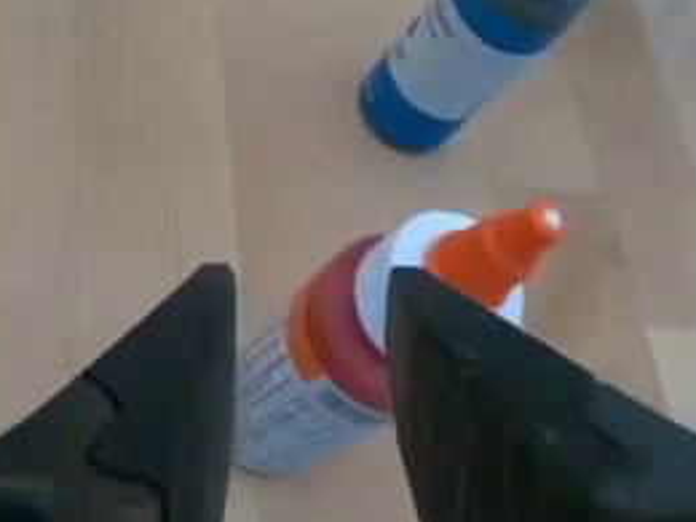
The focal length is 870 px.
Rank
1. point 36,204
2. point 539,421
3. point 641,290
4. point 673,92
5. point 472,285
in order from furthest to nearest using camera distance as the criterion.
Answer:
point 673,92 > point 641,290 > point 36,204 > point 472,285 > point 539,421

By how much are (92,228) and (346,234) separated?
7.7 centimetres

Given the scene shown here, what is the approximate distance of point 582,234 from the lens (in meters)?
0.307

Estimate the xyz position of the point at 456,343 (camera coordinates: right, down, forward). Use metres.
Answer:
(0.010, 0.008, 0.086)

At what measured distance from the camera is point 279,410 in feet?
0.625

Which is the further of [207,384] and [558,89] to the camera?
[558,89]

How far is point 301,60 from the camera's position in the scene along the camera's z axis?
284mm

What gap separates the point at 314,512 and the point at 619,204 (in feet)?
0.539

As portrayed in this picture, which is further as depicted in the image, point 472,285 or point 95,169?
point 95,169

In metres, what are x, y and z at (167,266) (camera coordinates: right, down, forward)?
(-0.049, 0.001, 0.232)

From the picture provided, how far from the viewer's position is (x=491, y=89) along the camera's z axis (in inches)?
10.10

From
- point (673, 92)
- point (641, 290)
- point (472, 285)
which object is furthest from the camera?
point (673, 92)

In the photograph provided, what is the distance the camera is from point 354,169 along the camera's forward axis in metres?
0.275

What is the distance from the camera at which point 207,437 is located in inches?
3.45

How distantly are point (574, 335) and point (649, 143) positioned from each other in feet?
0.327

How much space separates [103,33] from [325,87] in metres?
0.075

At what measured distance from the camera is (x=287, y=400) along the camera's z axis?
0.185 m

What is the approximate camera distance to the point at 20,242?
215 mm

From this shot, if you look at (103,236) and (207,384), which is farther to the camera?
(103,236)

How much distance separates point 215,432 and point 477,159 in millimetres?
223

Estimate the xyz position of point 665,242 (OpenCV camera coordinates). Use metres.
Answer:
(0.110, -0.007, 0.323)

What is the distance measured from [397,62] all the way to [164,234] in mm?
90

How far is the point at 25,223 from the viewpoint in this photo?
0.713 ft
